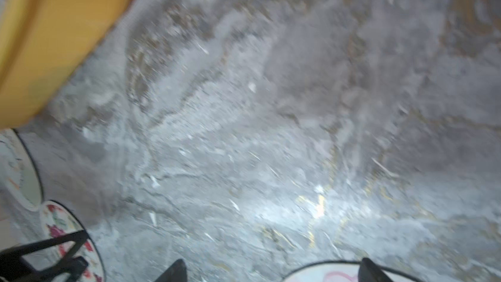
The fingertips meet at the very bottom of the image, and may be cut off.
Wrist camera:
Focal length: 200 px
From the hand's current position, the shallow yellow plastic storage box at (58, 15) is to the left.
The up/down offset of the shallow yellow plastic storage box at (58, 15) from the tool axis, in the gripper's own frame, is 10.9 cm up.
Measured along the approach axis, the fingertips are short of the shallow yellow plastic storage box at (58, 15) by 10.4 cm.
